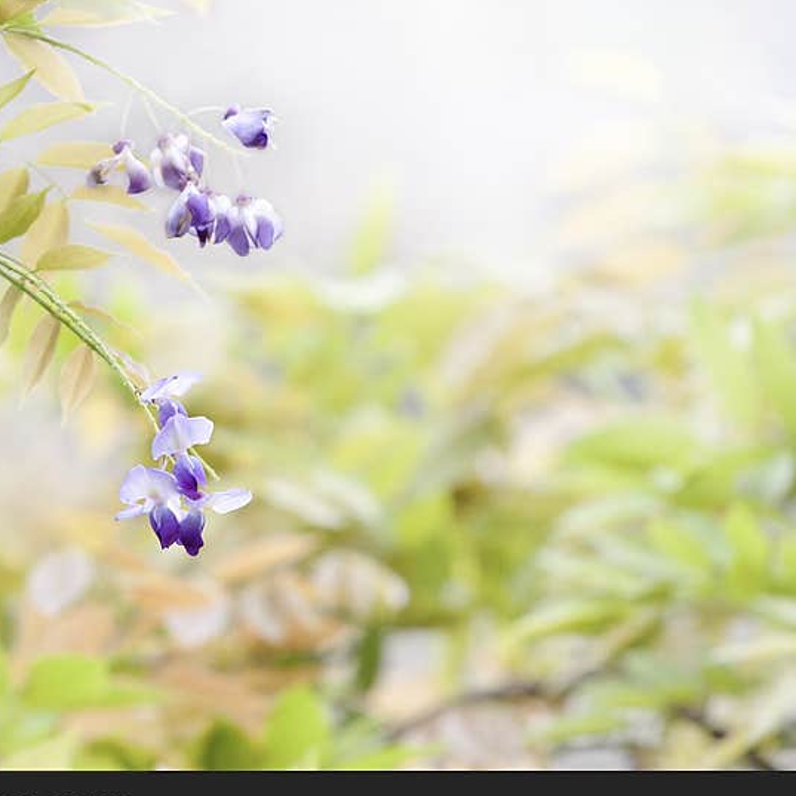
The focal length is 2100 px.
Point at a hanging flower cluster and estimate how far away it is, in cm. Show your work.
Pixel: (194, 193)
Endpoints: (114, 153), (282, 223)
Size in pixels = √((282 - 114)² + (223 - 153)²) = 182 px
Real size ≈ 5.5 cm
Distance from the camera = focal length × real size / size in pixels = 2100 × 5.5 / 182 = 63.5 cm
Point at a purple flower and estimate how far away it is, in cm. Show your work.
Pixel: (186, 475)
Endpoints: (171, 375), (190, 555)
Size in pixels = √((190 - 171)² + (555 - 375)²) = 181 px
Real size ≈ 5.1 cm
Distance from the camera = focal length × real size / size in pixels = 2100 × 5.1 / 181 = 59.2 cm
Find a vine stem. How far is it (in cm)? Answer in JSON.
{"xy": [9, 276], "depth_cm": 64.7}
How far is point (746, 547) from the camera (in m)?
0.97
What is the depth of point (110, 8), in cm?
65.0
